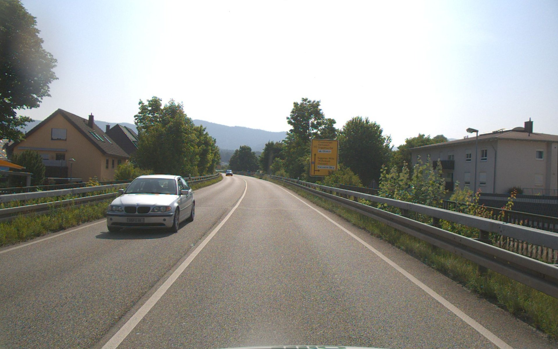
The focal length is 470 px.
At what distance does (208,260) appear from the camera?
26.9ft

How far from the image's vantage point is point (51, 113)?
4973 centimetres

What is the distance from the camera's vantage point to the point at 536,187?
173 feet

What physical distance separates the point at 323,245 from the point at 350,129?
6197 cm

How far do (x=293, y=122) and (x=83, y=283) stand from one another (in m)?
52.5

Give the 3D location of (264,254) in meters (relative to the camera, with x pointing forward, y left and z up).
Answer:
(8.98, 0.37, -1.51)

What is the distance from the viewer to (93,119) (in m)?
58.2

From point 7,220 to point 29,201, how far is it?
1736 millimetres

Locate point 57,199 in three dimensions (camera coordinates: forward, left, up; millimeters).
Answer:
(13414, 6478, -755)

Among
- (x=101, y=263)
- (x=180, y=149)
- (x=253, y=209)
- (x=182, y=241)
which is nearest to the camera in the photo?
(x=101, y=263)

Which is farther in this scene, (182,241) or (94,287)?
(182,241)

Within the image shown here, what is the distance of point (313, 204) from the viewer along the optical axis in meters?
24.5

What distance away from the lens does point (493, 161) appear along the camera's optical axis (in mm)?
52885

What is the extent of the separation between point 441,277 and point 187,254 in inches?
180

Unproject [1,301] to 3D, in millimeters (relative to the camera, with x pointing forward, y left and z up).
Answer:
(5552, 3338, -1460)

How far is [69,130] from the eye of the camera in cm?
5101

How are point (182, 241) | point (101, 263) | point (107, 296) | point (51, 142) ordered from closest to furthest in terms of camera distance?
1. point (107, 296)
2. point (101, 263)
3. point (182, 241)
4. point (51, 142)

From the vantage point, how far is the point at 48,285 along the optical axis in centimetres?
641

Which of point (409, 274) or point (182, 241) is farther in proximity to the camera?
point (182, 241)

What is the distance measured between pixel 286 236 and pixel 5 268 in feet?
19.9

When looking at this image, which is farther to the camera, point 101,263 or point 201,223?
point 201,223

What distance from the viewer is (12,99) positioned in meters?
23.0

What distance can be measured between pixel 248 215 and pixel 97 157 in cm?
3914
